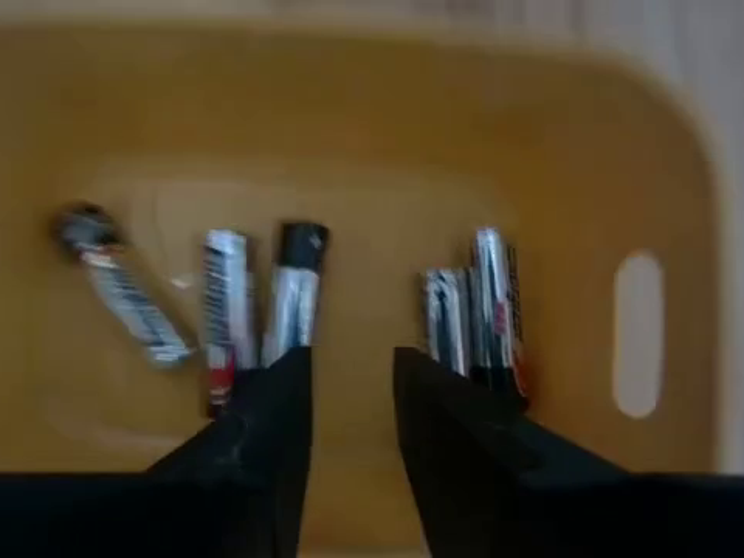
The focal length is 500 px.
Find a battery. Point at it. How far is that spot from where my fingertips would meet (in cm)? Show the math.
Where the fingertips would meet: pixel (349, 368), depth: about 10.9 cm
Battery: pixel (228, 289), depth: about 13.3 cm
Ahead = object depth - fingertip depth = 13.3 - 10.9 = 2.4 cm
Right of the fingertips: about -3.0 cm
Down from the fingertips: about -1.7 cm
Straight-line distance = sqrt(ahead^2 + right^2 + down^2) = sqrt(2.4^2 + (-3.0)^2 + (-1.7)^2) = 4.2 cm
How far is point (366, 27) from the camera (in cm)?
9.5
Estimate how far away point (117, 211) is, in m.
0.143
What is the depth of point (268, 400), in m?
0.077
